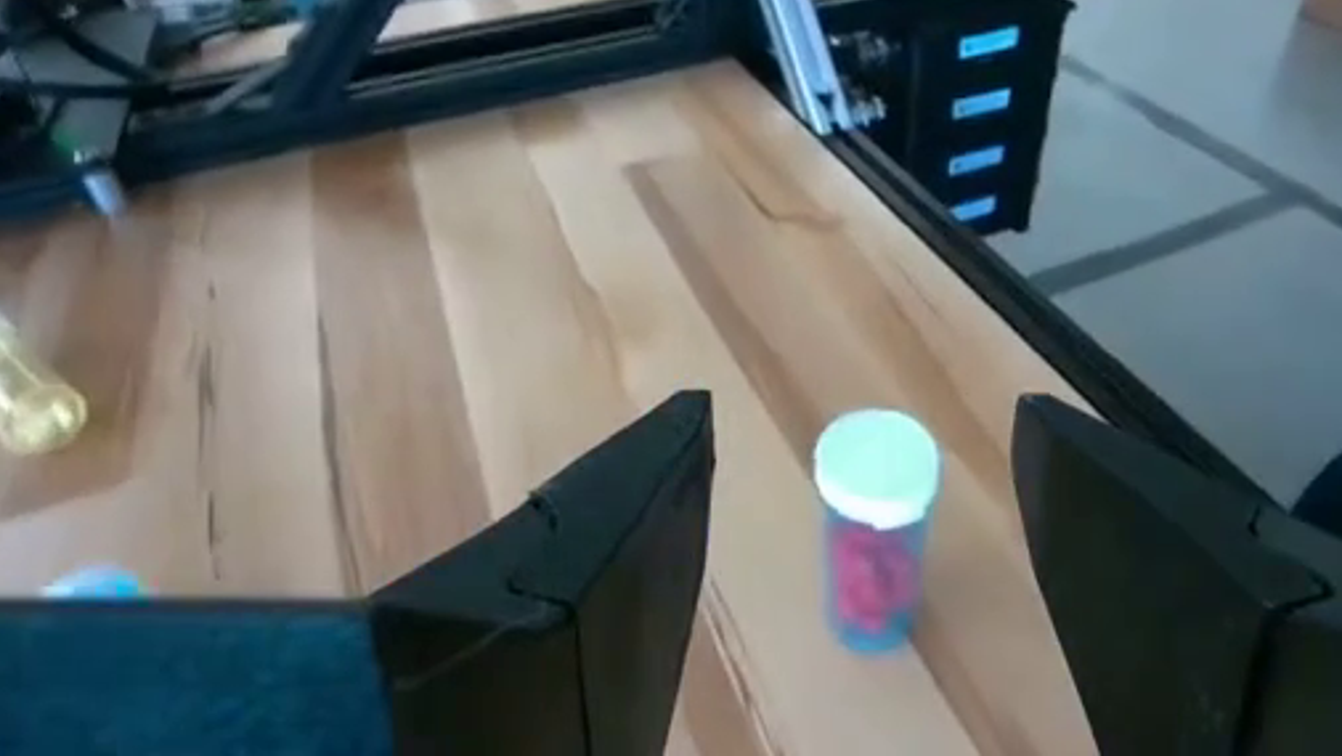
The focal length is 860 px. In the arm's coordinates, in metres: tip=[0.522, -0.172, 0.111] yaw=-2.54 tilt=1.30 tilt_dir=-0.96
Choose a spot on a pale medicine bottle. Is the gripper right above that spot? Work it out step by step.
Pale medicine bottle: at (873, 558)
Spot straight below the gripper: below the picture
Gap right in the picture ≈ 0.003 m
Gap up in the picture ≈ 0.044 m
Picture right, in the arm's axes = (cos(yaw), sin(yaw)) = (cos(-2.54), sin(-2.54)) = (-0.824, -0.566)
Picture up, in the arm's axes = (-sin(yaw), cos(yaw)) = (0.566, -0.824)
Move = gap right × picture right + gap up × picture up = 0.003 × (-0.824, -0.566) + 0.044 × (0.566, -0.824) = (0.022, -0.038) m
Goal = tip + move = (0.522, -0.172) + (0.022, -0.038) = (0.544, -0.210) m
Distance to move = √(0.022² + (-0.038)²) = 0.044 m
Lined up (within 0.02 m)? 0.044 ≥ 0.02, so no
